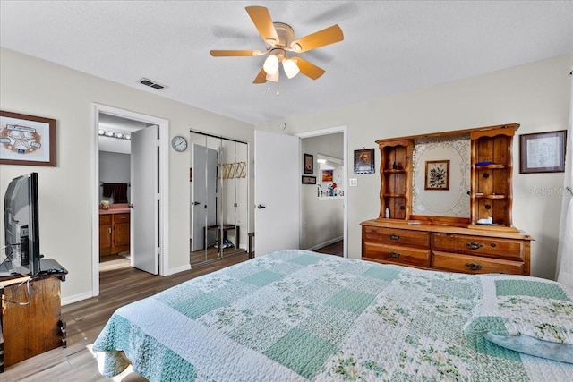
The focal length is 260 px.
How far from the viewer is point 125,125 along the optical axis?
14.7 ft

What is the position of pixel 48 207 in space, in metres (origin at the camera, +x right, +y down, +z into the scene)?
(-2.32, 0.16, 2.52)

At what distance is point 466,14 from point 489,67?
1070 millimetres

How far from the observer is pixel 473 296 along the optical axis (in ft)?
4.30

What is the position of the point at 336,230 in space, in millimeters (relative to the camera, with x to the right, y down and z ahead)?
(1093, 867, 5664)

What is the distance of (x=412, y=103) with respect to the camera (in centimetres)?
316

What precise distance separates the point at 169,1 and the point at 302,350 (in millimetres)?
2141

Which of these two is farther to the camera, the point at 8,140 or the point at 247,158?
the point at 247,158

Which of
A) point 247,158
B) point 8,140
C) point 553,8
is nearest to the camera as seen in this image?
point 553,8

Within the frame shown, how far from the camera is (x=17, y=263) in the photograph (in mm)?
1892

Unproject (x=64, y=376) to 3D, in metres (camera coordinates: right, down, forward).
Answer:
(-1.43, 1.19, 1.65)

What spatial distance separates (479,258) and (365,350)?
200cm

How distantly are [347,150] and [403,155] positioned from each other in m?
0.78

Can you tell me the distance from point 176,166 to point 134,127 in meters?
1.78

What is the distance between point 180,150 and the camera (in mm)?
3611

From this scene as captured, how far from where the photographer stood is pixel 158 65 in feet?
8.42

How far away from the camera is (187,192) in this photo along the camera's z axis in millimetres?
3717

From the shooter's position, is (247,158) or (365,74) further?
(247,158)

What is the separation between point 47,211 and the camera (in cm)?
250

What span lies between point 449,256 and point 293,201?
2.36 meters

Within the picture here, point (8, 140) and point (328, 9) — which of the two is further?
point (8, 140)

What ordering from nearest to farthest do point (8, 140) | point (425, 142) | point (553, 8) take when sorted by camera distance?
1. point (553, 8)
2. point (8, 140)
3. point (425, 142)

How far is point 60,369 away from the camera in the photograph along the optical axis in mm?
1722
